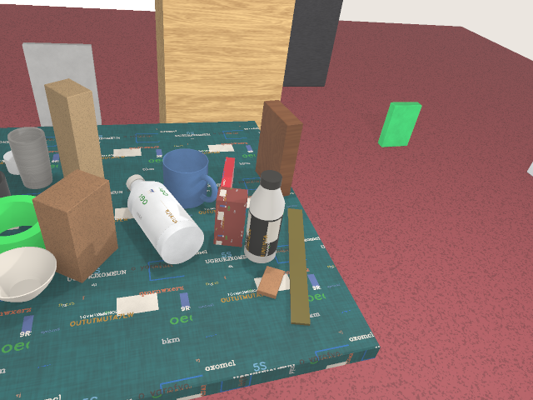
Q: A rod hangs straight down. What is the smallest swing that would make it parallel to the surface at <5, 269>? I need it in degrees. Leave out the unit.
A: 34
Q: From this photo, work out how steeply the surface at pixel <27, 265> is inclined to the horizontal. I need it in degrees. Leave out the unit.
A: 54
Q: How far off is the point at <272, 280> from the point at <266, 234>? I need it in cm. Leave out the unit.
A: 6.8
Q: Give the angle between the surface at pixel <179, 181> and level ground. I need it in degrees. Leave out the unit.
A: 90
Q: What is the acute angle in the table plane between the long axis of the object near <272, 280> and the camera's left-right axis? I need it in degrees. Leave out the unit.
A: 74
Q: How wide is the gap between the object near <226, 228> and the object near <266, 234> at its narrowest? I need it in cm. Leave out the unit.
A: 0.4
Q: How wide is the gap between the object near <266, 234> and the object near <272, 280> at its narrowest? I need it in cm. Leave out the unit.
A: 1.3
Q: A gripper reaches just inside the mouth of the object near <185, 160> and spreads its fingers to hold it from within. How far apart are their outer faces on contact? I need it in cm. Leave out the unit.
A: 7.4
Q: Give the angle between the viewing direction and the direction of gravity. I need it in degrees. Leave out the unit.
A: 53
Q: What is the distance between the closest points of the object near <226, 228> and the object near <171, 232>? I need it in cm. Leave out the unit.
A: 2.4
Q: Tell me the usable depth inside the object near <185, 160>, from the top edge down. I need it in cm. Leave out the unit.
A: 7.4
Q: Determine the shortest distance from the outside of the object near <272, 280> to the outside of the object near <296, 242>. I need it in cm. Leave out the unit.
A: 0.9
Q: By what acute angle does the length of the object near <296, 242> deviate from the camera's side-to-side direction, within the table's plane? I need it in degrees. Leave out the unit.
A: 89
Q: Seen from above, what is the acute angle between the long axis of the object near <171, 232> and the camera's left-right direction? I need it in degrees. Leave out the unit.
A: 54
